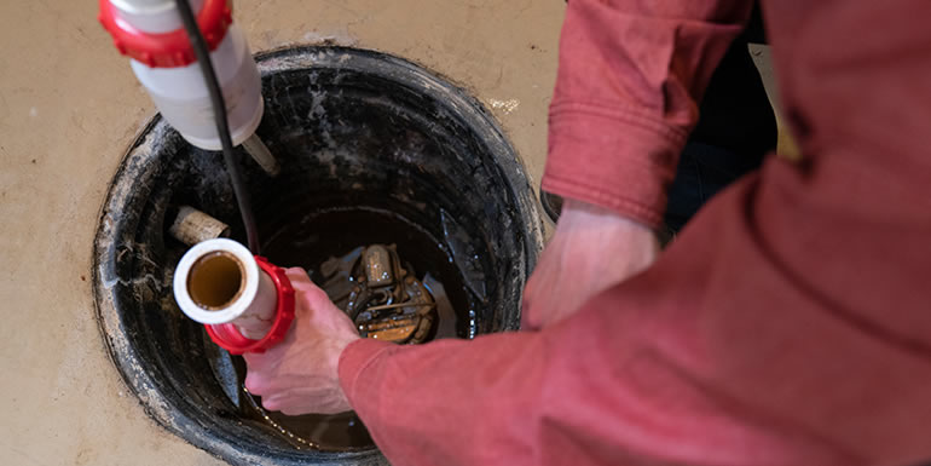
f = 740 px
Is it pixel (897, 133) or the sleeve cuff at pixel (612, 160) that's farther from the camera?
The sleeve cuff at pixel (612, 160)

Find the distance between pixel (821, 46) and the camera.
15.6 inches

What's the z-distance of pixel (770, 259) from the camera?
15.7 inches

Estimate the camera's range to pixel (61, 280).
34.3 inches

